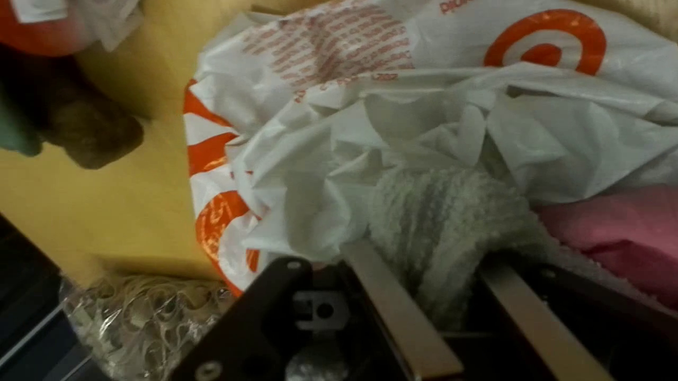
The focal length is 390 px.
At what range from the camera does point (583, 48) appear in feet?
0.478

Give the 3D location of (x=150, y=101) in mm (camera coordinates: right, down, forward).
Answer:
(-135, -65, 277)

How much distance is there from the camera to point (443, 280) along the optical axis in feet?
0.367

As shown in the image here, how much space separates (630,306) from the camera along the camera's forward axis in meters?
0.094

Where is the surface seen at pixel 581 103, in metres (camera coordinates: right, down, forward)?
(0.088, -0.032, 0.142)

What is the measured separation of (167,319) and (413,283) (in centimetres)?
33.0

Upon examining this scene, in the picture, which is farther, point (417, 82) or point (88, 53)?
point (88, 53)

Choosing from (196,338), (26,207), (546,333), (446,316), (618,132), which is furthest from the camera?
(26,207)

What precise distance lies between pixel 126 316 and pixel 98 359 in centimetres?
8.9

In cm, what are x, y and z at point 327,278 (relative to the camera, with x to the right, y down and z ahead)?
(-0.4, 2.6, 11.8)

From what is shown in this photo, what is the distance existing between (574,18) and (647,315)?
10.6 cm

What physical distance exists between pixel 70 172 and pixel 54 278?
9.561 feet

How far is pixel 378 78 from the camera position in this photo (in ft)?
0.505

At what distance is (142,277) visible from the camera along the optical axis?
1.407 feet

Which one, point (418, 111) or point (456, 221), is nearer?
point (456, 221)

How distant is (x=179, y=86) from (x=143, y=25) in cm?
4.0

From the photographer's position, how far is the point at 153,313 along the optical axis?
1.245 feet

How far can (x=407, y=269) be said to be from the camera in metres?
0.120

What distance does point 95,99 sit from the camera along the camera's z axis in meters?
0.253

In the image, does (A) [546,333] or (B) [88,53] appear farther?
(B) [88,53]

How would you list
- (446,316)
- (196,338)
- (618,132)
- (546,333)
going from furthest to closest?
(196,338) → (618,132) → (446,316) → (546,333)

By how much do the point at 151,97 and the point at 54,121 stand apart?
0.197 ft

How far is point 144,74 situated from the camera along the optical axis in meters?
0.262
